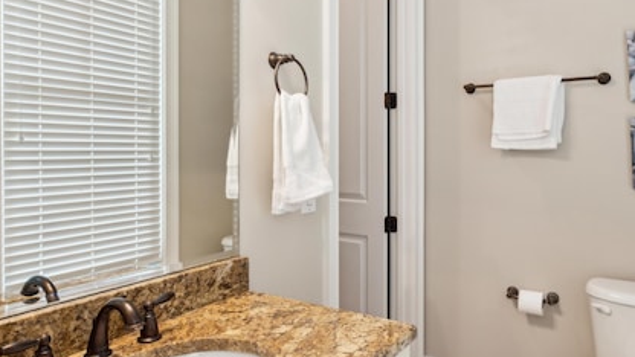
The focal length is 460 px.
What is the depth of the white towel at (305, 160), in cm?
132.7
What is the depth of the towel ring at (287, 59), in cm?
135.4
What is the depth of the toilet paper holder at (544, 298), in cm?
198.1
